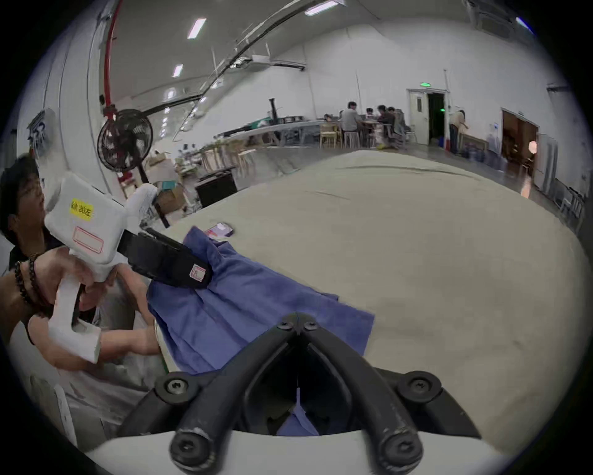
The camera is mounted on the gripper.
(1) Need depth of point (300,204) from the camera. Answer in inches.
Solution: 19.8 inches.
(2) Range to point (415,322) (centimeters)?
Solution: 17.7 centimeters.
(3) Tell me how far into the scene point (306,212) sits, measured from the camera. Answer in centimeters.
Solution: 45.9 centimeters.
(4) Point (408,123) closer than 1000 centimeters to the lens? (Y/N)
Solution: Y.
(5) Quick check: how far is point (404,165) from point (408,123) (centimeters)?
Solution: 649.6 centimeters.
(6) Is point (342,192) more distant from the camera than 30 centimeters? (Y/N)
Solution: Y.
